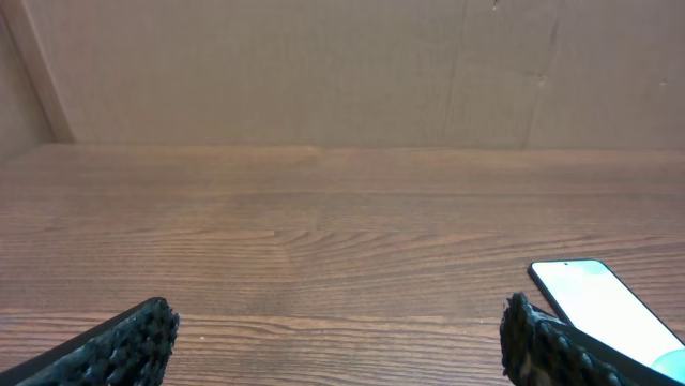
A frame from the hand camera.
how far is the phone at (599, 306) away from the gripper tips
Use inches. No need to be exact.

Something like 12 in.

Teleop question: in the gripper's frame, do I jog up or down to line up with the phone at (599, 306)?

The gripper should go down.

